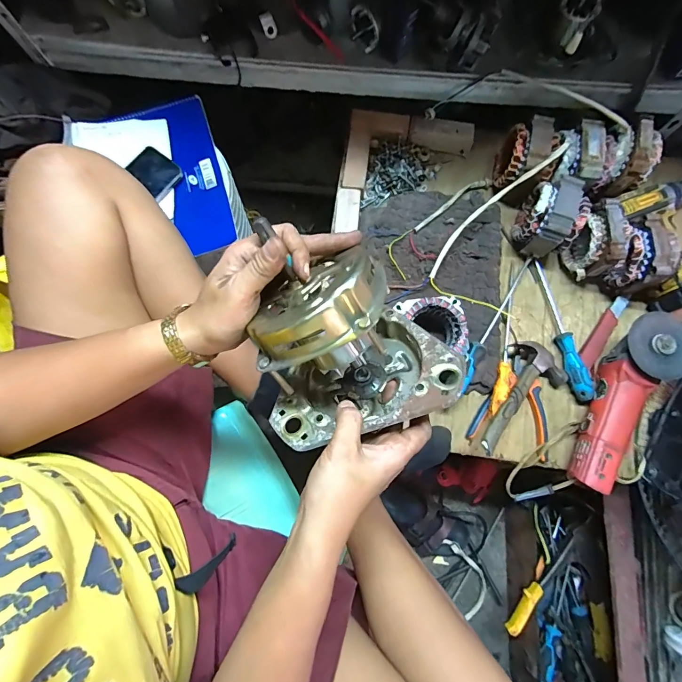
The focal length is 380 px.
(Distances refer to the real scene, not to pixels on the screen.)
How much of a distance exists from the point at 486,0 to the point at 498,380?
561 mm

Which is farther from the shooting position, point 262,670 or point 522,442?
point 522,442

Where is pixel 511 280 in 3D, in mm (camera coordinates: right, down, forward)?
(299, -106, 655)

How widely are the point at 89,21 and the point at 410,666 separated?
3.416 feet

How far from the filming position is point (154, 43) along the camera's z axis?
65.7 centimetres

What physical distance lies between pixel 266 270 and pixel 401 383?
163 mm

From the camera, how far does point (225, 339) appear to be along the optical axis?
291 millimetres

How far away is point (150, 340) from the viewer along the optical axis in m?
0.298

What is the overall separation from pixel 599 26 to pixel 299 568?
0.903m

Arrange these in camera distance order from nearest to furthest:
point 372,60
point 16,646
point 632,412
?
1. point 16,646
2. point 632,412
3. point 372,60

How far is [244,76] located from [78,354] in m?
0.606

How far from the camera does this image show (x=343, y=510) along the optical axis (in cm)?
26.7

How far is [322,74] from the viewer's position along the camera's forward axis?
65.9 centimetres

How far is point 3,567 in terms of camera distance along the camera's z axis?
0.629 ft

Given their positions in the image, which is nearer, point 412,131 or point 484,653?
point 484,653

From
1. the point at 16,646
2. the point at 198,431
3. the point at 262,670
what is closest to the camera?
the point at 16,646

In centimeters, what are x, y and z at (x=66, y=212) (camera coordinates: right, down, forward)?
(-28.6, -13.4, 39.1)

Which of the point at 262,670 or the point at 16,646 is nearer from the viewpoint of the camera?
the point at 16,646

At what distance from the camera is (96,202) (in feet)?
1.323

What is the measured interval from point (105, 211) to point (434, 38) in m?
0.567

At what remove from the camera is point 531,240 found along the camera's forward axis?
2.046 feet

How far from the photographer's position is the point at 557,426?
61.5 cm

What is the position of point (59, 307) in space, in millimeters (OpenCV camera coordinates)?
(-300, -35, 400)
